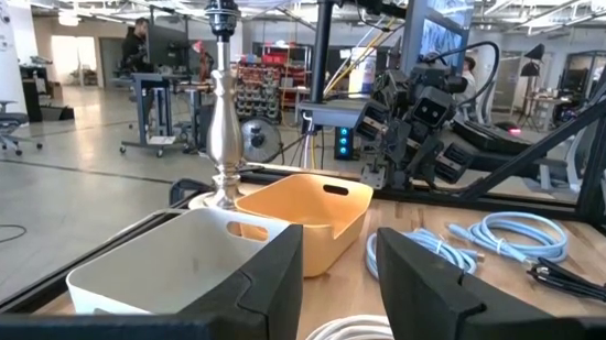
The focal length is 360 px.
Query: does pixel (108, 134) sit closer to the lens than pixel (237, 125) does
Yes or no?
Result: No.
Query: Who's closer to the camera, pixel (20, 23) or pixel (222, 127)?
Result: pixel (222, 127)
Query: I'm trying to tell which is farther from the camera, pixel (122, 188) or pixel (590, 43).
Result: pixel (590, 43)
Query: Please report the distance between the lens and pixel (258, 68). [m]
Result: 4.19
Query: I'm wondering how far pixel (258, 68) is from pixel (237, 125). [m]
Result: 3.82
